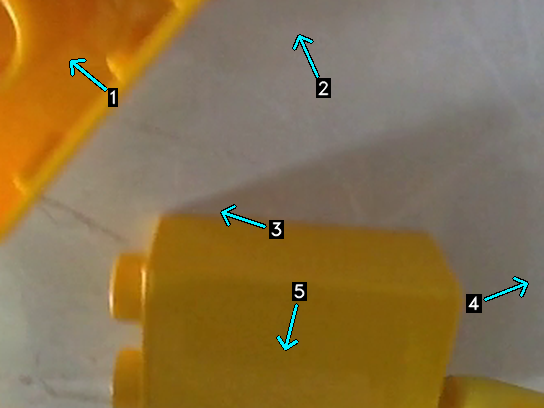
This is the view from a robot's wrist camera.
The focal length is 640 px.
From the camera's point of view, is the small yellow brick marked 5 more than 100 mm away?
No
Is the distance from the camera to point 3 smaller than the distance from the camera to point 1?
No
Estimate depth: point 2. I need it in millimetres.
80 mm
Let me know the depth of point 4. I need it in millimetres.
96 mm
